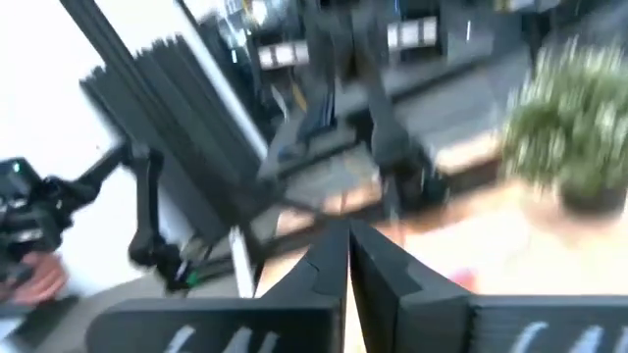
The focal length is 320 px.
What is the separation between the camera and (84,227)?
9.370 ft

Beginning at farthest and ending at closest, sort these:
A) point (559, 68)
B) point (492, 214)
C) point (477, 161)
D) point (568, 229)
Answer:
point (477, 161)
point (492, 214)
point (568, 229)
point (559, 68)

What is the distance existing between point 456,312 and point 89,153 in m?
3.424

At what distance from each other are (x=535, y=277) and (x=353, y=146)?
630 millimetres

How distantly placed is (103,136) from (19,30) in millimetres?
966

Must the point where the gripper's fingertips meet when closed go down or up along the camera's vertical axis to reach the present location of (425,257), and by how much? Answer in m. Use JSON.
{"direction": "down", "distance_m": 0.110}

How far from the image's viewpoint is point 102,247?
2.951m

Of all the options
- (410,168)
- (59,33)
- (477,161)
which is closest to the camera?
(410,168)

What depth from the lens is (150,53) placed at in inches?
110.86

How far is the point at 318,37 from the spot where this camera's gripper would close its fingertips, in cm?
22.8

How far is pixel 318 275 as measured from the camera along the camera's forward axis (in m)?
0.066

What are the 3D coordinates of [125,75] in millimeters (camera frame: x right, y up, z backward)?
(-334, 173, -539)

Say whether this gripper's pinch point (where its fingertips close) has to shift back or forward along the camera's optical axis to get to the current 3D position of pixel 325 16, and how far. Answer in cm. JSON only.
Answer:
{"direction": "forward", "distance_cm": 16.3}

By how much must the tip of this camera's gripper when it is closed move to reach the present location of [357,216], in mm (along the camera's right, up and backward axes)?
(67, -65, -553)

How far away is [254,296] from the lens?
63.2cm

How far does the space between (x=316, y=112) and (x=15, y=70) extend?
106.88 inches

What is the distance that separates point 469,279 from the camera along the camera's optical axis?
1.439 ft

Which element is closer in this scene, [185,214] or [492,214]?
[492,214]

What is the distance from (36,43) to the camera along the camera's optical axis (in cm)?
256.6

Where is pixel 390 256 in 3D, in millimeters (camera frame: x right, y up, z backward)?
(16, -19, -75)

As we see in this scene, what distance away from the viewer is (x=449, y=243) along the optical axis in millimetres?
503

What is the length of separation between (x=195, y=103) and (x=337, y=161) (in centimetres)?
250.5

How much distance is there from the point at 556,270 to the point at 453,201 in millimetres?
214

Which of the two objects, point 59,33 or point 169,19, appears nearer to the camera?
point 59,33

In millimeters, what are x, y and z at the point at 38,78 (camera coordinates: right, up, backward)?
(-2289, 789, -2552)

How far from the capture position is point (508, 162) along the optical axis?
16.13 inches
